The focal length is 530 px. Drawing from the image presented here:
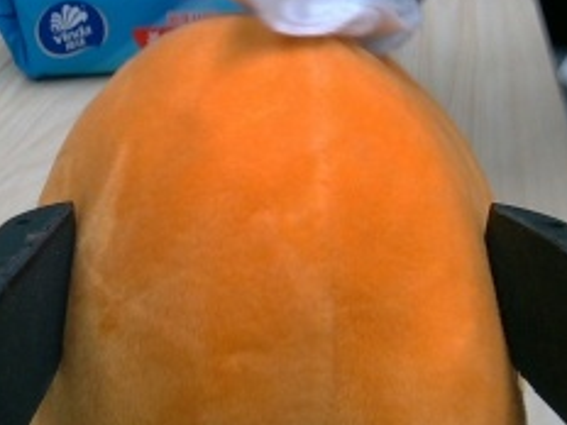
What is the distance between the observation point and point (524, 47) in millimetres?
345

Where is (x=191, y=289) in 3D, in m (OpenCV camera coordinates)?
(-0.013, 0.011, 0.072)

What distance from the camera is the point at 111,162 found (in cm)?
8.4

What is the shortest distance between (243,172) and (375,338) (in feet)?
0.10

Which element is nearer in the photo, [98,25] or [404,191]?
[404,191]

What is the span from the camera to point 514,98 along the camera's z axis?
30.3 centimetres

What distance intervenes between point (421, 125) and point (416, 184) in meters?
0.01

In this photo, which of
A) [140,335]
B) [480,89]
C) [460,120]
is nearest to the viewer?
[140,335]

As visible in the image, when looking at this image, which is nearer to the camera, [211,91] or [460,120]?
[211,91]

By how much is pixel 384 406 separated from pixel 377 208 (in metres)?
0.03

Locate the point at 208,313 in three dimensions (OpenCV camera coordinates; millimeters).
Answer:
(-10, 14, 71)

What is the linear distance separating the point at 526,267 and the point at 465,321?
0.02 metres

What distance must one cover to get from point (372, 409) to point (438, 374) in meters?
0.01

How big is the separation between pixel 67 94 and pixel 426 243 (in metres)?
0.25

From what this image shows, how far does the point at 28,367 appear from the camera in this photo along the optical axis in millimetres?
71

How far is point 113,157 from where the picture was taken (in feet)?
0.28

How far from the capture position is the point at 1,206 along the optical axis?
0.714 feet

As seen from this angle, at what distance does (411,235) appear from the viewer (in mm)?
78

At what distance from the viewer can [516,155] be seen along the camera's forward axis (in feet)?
0.88

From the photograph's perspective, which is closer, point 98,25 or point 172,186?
point 172,186

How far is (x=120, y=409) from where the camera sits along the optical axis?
0.242ft

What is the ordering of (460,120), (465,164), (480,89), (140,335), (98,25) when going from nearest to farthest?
(140,335), (465,164), (98,25), (460,120), (480,89)

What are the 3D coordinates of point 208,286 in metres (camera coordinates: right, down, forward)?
(-0.010, 0.010, 0.072)
